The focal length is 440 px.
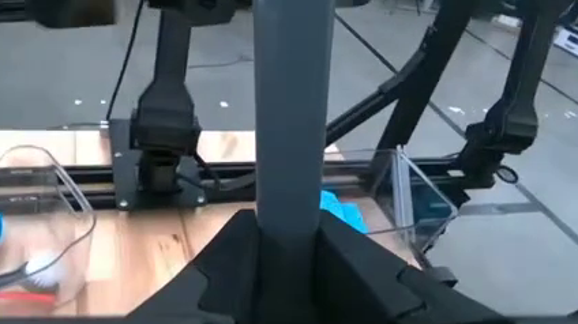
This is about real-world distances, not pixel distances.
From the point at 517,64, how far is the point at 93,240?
68.3cm

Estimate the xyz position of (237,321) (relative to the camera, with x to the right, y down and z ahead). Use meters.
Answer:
(-0.007, 0.022, 0.060)

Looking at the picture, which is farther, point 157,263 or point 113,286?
point 157,263

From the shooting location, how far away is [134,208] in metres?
0.59

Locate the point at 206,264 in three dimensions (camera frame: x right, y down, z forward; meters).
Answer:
(-0.014, 0.017, 0.074)

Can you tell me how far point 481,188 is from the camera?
893 millimetres

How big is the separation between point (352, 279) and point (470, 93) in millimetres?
3770

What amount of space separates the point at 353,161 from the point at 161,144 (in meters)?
0.36

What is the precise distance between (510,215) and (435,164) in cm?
169.6

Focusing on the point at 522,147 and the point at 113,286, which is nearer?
the point at 113,286

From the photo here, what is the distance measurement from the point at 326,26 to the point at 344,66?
343.0cm

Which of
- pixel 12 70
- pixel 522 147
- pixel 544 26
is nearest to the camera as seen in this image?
pixel 544 26

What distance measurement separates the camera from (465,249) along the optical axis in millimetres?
2037

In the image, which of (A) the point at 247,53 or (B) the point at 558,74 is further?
(B) the point at 558,74

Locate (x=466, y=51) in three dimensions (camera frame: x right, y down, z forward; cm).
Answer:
(168.1, -106.3, 436.7)

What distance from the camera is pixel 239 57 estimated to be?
322.5 cm

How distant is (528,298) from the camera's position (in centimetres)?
188.9

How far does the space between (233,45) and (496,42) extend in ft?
9.49

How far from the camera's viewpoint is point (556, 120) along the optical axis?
3.49 m

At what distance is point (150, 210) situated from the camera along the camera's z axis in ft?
1.99

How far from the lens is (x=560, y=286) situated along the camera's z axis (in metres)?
1.99

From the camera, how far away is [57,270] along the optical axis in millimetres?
443

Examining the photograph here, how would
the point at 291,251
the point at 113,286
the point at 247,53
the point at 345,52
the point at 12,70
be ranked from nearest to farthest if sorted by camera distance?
the point at 291,251 → the point at 113,286 → the point at 12,70 → the point at 247,53 → the point at 345,52
